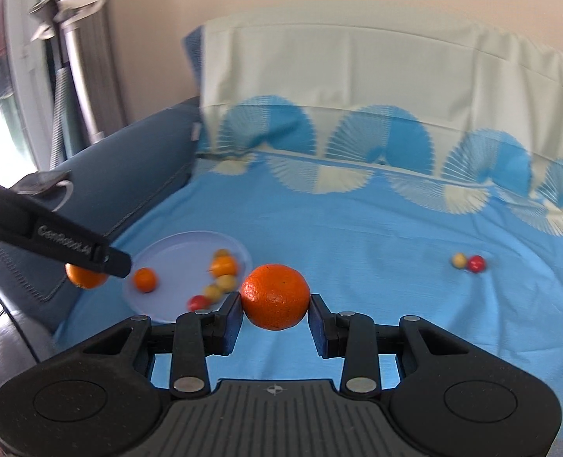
* **true distance pixel <186, 367> to pixel <85, 234>:** 8.7cm.
* **farthest of pixel <220, 301> and pixel <85, 234>:** Pixel <220, 301>.
* **estimated 3D distance, pixel <220, 301> to pixel <395, 5>:** 71.5cm.
* **Distance (pixel <370, 214>, pixel <481, 153>):** 35.1cm.
* **pixel <481, 153> distance from lens:** 56.7cm.
* **pixel <370, 214> range from camera:** 53.0cm.
* **pixel <121, 339> distance from lens:** 7.6cm.
